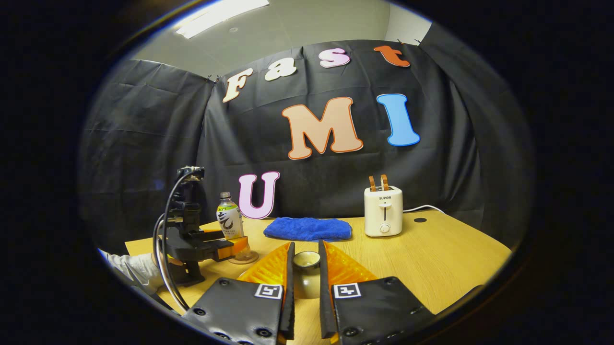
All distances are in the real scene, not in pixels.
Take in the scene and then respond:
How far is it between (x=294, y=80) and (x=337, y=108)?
387 mm

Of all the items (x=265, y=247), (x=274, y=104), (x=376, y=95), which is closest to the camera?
(x=265, y=247)

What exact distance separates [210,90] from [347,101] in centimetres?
134.8

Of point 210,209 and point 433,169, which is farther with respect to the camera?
point 210,209

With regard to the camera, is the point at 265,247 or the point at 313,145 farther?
the point at 313,145

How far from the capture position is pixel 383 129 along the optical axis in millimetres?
604

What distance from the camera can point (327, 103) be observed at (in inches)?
27.61

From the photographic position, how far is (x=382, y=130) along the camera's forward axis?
0.607 metres

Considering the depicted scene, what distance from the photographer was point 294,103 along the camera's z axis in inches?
30.15

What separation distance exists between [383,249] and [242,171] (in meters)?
0.836

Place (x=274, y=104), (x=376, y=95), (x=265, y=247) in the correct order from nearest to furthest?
1. (x=265, y=247)
2. (x=376, y=95)
3. (x=274, y=104)

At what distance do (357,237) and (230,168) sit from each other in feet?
2.747

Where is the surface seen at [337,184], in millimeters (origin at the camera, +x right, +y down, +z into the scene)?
(140, 47, 703)

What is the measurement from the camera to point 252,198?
0.843 m

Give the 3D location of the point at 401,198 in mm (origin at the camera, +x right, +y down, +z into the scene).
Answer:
(276, 74, 387)

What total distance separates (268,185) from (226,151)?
43.1 centimetres

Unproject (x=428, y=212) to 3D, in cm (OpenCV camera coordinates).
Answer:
(54.7, 18.7, 52.2)

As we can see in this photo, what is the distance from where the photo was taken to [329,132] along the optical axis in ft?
2.283

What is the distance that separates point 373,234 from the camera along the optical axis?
42.1 centimetres

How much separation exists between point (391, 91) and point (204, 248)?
94.4 centimetres

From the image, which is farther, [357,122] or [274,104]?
[274,104]

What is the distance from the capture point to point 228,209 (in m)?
0.318

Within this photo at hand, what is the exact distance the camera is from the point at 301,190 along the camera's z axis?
30.15 inches
